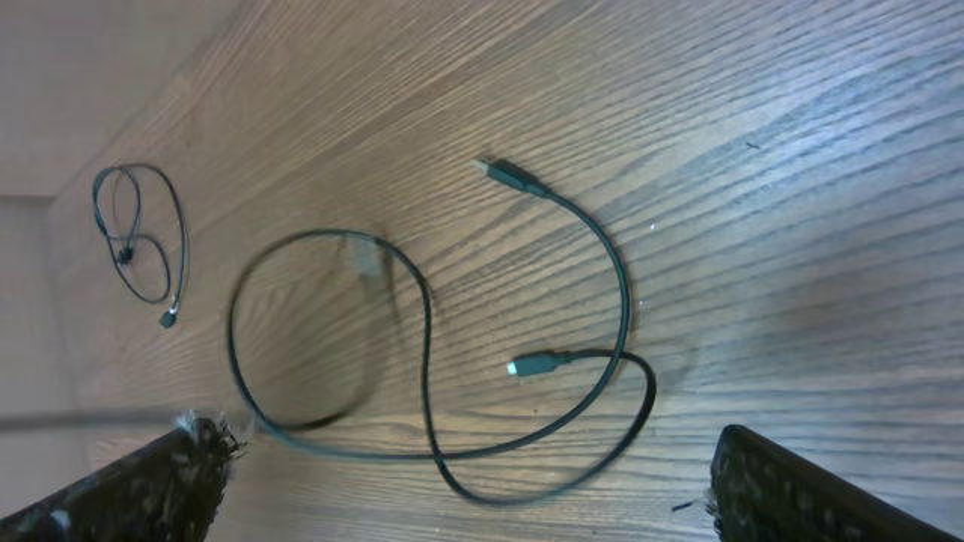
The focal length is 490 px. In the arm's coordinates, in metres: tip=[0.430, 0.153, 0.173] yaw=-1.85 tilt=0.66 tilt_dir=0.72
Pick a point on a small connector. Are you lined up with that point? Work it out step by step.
Small connector: at (500, 170)
Going straight down, the gripper lands at: (675, 312)
Error right in the picture ~ -0.102 m
Error up in the picture ~ 0.076 m
Picture right, in the arm's axes = (cos(yaw), sin(yaw)) = (cos(-1.85), sin(-1.85)) = (-0.276, -0.961)
Picture up, in the arm's axes = (-sin(yaw), cos(yaw)) = (0.961, -0.276)
Move = error right * picture right + error up * picture up = -0.102 * (-0.276, -0.961) + 0.076 * (0.961, -0.276) = (0.101, 0.077) m
Goal = tip + move = (0.430, 0.153) + (0.101, 0.077) = (0.531, 0.230) m
Length of the move = sqrt(0.101**2 + 0.077**2) = 0.127 m
Lined up (within 0.02 m)? 0.127 >= 0.02, so no
